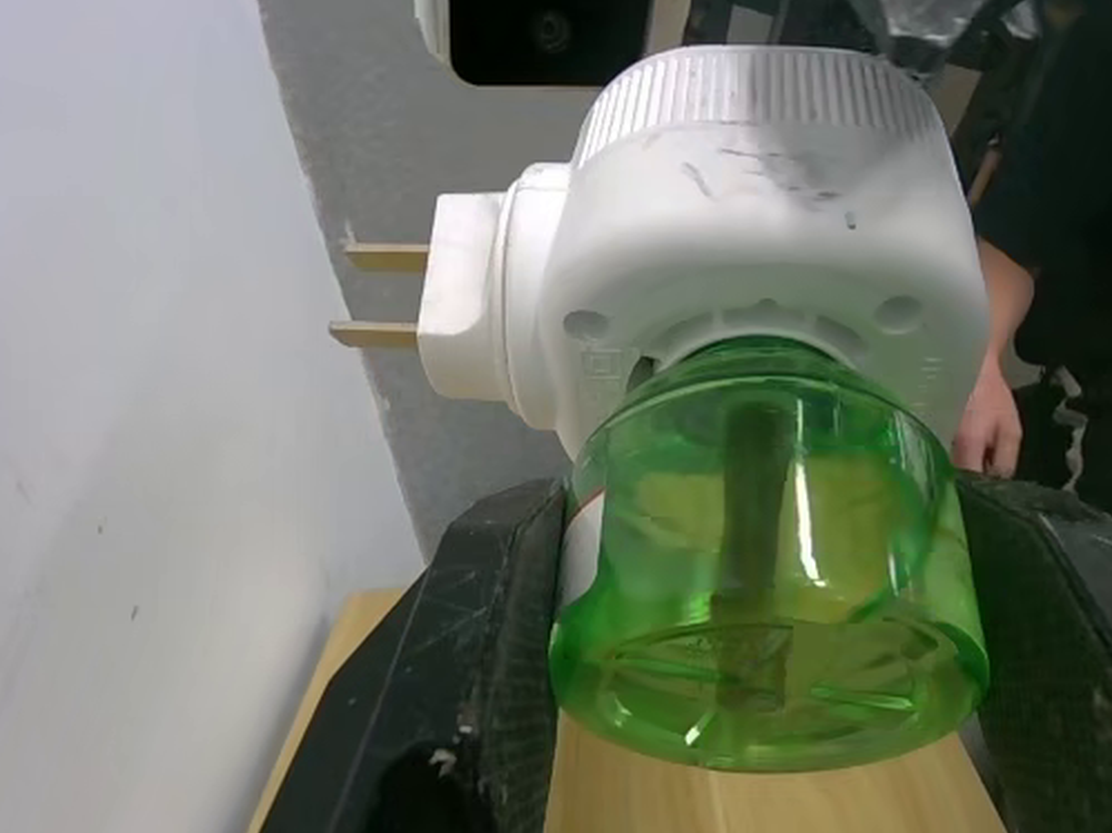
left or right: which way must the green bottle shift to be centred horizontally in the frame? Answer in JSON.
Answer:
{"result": "left"}
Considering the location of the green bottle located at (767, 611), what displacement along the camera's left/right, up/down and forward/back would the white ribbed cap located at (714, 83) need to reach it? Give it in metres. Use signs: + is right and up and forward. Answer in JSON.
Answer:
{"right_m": 0.003, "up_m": -0.054, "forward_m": -0.031}
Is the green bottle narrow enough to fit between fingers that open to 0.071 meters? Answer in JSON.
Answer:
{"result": true}
